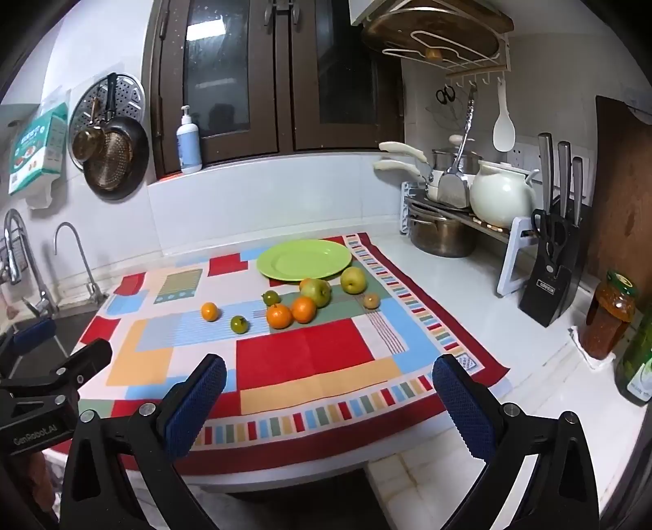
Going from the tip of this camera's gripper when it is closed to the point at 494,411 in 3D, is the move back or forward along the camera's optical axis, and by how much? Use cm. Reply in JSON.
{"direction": "back", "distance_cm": 6.7}

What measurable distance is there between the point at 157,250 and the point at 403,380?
68.6cm

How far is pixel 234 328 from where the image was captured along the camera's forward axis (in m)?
0.376

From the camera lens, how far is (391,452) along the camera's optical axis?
20.7cm

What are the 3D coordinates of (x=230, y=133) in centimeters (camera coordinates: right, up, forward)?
(-27.3, 40.6, 56.8)

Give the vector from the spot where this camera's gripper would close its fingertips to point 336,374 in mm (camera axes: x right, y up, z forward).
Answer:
(8, -85, 181)

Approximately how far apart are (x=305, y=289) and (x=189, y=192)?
423 mm

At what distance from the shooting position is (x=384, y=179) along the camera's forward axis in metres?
0.688

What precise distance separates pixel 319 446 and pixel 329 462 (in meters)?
0.022

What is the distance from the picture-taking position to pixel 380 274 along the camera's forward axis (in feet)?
1.768

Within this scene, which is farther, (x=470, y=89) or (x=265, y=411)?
(x=470, y=89)

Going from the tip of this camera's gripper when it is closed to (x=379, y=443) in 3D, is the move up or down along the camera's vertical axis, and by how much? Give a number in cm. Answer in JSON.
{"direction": "down", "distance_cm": 13.3}

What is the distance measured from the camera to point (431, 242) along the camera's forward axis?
613 mm

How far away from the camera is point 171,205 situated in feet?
1.800

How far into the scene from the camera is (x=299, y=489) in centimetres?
18.7

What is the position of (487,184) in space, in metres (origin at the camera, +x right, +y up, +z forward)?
(0.312, 0.191, 0.400)

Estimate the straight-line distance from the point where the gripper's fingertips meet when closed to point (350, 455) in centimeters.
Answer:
16.2

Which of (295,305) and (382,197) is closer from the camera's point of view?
(295,305)

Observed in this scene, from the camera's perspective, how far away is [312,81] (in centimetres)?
54.9

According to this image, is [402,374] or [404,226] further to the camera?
[404,226]

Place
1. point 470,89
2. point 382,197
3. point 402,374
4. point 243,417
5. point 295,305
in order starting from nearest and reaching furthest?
point 243,417
point 402,374
point 295,305
point 470,89
point 382,197

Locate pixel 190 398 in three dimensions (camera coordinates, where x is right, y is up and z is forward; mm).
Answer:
(-50, -42, 73)

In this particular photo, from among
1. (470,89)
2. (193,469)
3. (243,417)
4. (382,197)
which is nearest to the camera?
(193,469)

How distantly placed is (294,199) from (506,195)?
1.690ft

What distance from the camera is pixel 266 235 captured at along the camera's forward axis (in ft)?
2.169

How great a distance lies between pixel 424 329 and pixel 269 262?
378 millimetres

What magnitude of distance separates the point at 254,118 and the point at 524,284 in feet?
2.638
